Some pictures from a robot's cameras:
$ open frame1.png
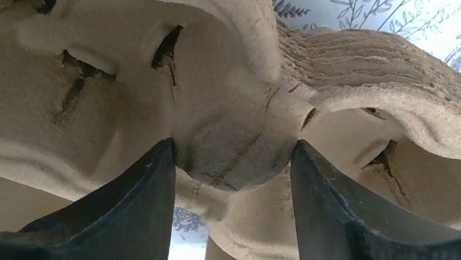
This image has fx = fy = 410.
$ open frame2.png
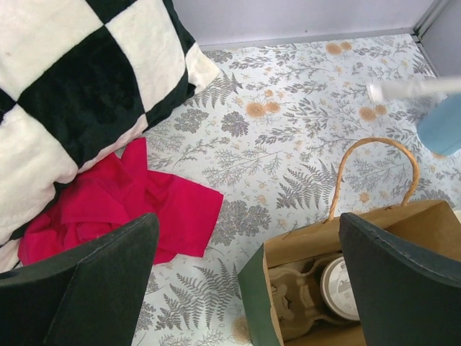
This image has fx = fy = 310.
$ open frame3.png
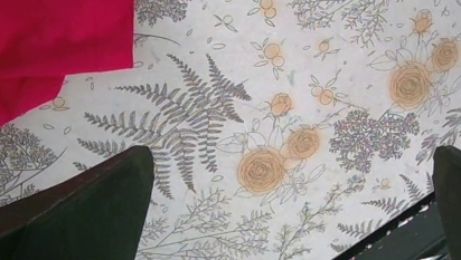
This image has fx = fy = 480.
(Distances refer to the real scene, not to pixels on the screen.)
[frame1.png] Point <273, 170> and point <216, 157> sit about 2.1 cm from each other.
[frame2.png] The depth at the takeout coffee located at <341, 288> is 42.3 cm.
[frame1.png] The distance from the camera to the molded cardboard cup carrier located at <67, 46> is 15.5 cm.
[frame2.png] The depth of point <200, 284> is 51.6 cm.
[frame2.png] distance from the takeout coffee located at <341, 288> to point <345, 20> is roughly 66.7 cm
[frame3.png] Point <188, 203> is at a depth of 39.6 cm.
